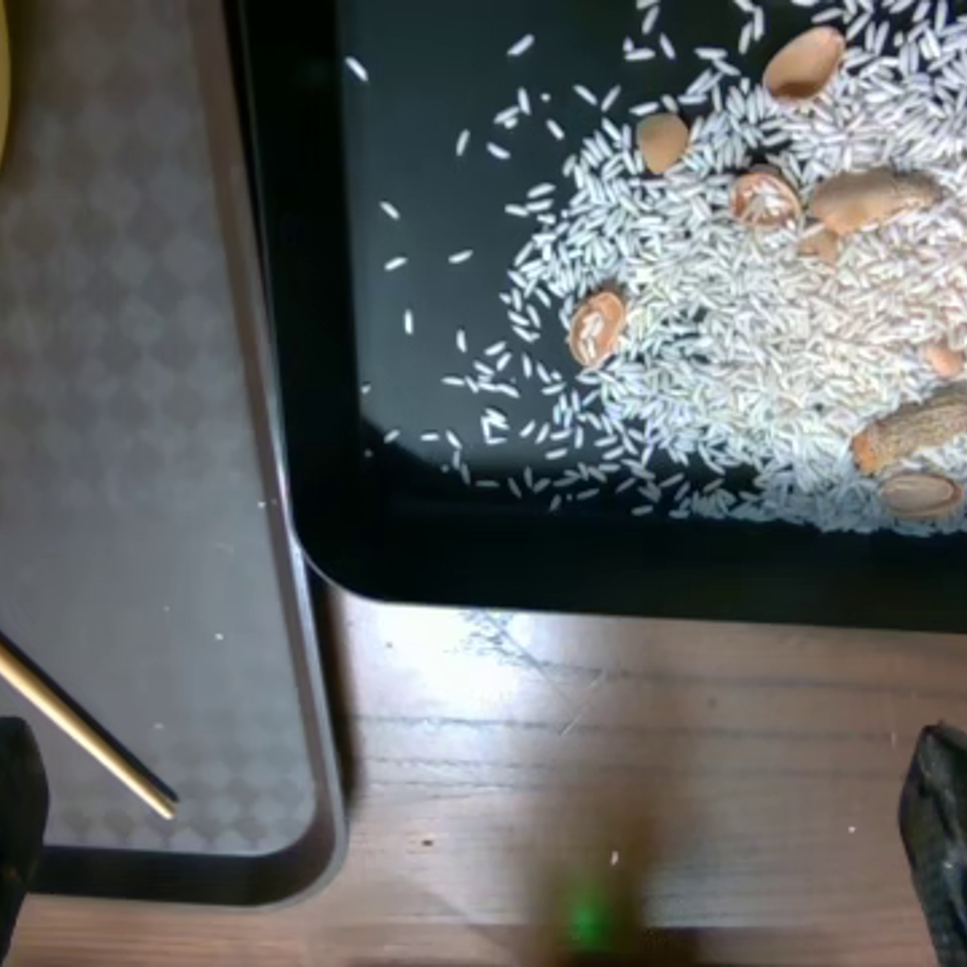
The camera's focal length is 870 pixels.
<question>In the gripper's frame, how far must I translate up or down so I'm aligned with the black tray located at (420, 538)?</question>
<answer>Down by 5.1 cm.</answer>
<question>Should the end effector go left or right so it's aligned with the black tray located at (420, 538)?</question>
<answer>Left.</answer>
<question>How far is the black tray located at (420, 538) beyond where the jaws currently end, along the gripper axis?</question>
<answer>15.5 cm.</answer>
